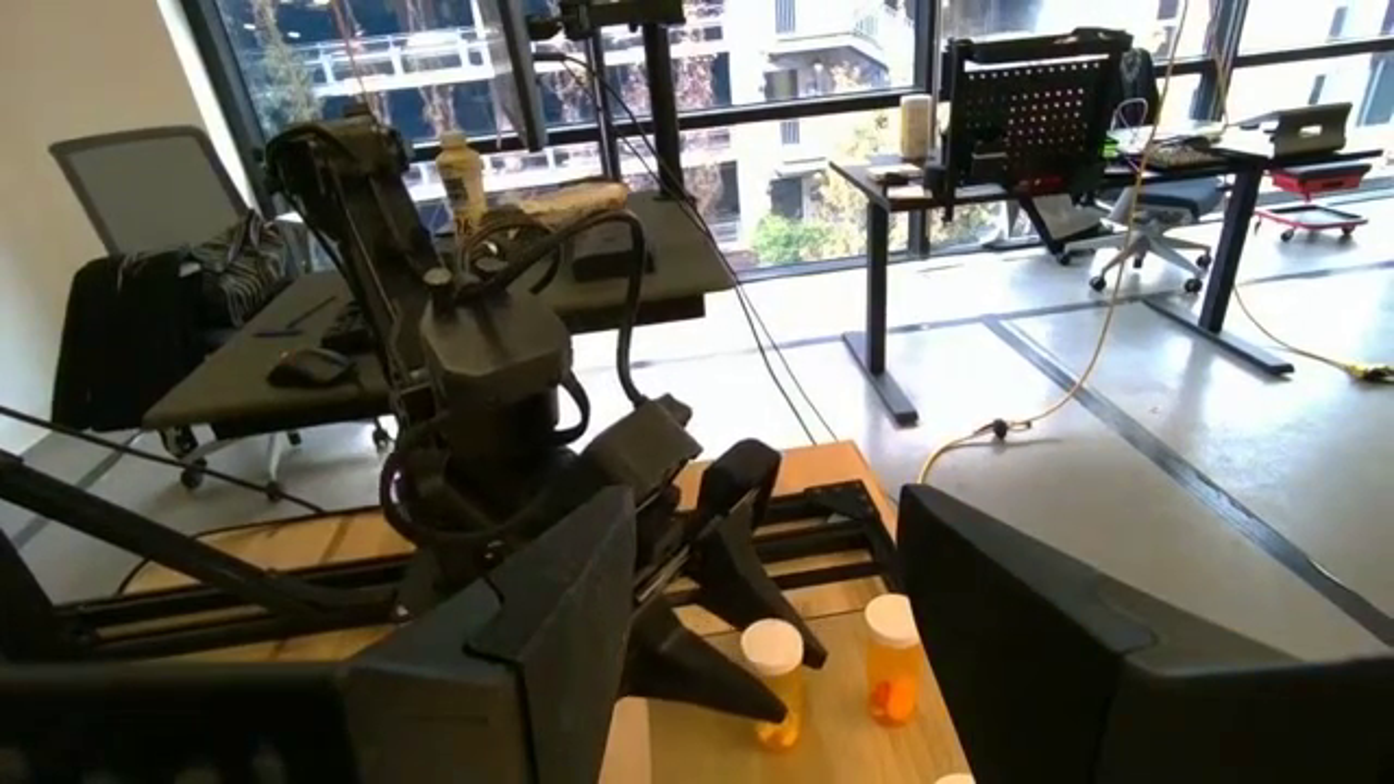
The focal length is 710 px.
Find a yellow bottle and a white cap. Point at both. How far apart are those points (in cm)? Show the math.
Yellow bottle: pixel (894, 650), depth ≈ 31.2 cm
White cap: pixel (772, 641), depth ≈ 30.7 cm
Gap in the image plane ≈ 5.5 cm
Depth gap = 31.2 - 30.7 = 0.5 cm
Distance = sqrt(gap in the image plane^2 + depth gap^2) = sqrt(5.5^2 + 0.5^2) = 5.5 cm
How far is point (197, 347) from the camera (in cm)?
209.7
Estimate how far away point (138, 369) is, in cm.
197.8
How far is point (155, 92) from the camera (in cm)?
280.3
